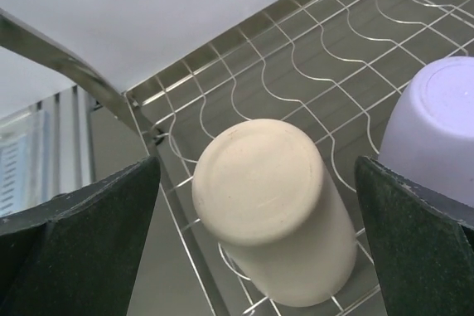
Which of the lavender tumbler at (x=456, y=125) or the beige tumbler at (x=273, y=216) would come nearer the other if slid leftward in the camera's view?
The lavender tumbler
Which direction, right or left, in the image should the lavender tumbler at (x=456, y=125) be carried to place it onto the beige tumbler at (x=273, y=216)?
Left
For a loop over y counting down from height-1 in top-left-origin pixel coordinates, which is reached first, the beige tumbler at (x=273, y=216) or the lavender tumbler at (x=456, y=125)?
The beige tumbler
